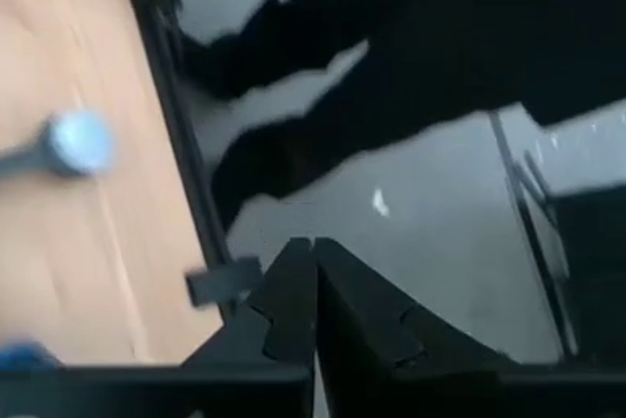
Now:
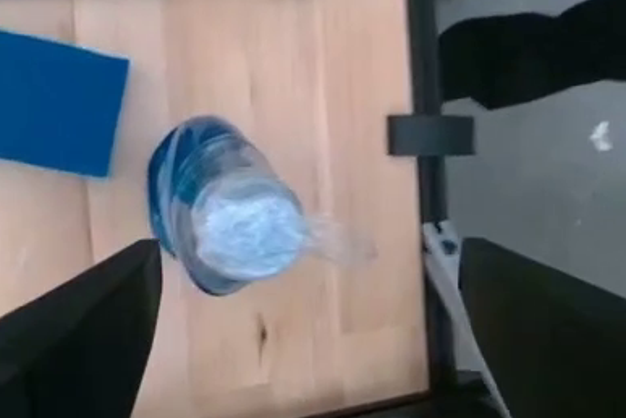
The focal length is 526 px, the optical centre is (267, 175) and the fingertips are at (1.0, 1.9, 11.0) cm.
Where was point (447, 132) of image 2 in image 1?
[239, 276]
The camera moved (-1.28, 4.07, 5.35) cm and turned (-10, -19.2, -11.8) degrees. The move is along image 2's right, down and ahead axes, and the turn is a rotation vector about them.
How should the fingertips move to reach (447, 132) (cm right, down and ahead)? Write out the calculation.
In image 1: (239, 276)
Lens distortion: small
Corrected for the turn = (239, 276) rotated by (10, 19.2, 11.8) degrees = (406, 195)
Parallax in y = 195 - 132 = 63 px
Pixels from centre = 195 - 175 = 20 px
Depth = (focal length · move down - pixels from centre · move ahead) / parallax = (526 · 4.07 - 20 · 5.35) / 63 = (2140.82 - 107) / 63 = 2033.82 / 63 = 32.3 cm
Right of the camera = (x - centre x) · depth / focal length = (447 - 267) · 32.3 / 526 = 11.1 cm
Down from the camera = (y - centre y) · depth / focal length = (132 - 175) · 32.3 / 526 = -2.6 cm
From the fingertips = (right, down, depth) - fingertips = (11.1, -2.6, 32.3) - (1.0, 1.9, 11.0) = (10.1, -4.5, 21.3) cm
Would closing now pinch that exact spot? no
